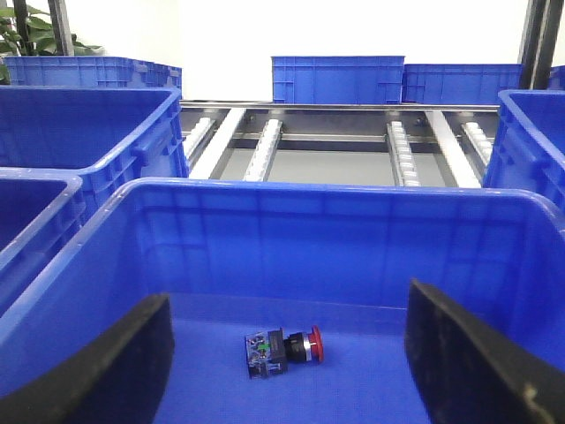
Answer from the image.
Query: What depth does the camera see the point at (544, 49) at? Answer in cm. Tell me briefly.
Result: It's about 149.8 cm away.
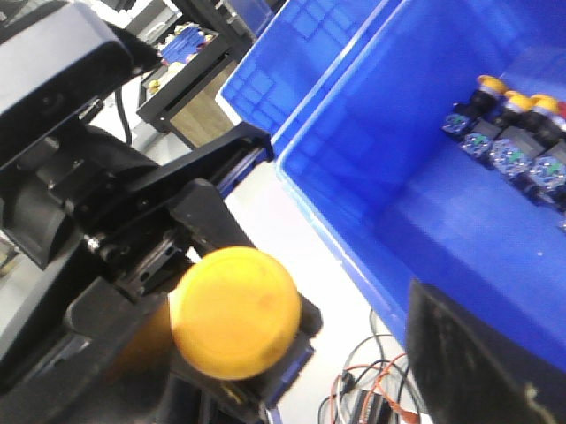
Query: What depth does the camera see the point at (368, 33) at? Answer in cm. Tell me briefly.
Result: It's about 47.2 cm away.
